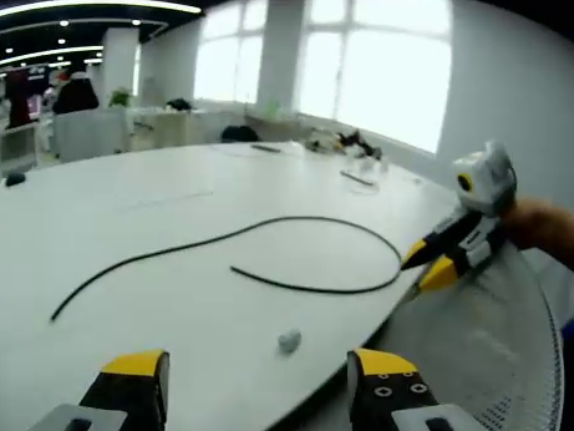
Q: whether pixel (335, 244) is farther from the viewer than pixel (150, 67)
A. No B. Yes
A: A. No
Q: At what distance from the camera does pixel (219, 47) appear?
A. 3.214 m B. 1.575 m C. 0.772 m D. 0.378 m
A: A. 3.214 m
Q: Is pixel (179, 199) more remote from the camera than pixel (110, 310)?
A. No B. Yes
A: B. Yes
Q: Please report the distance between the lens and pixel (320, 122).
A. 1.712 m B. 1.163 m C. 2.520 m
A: C. 2.520 m
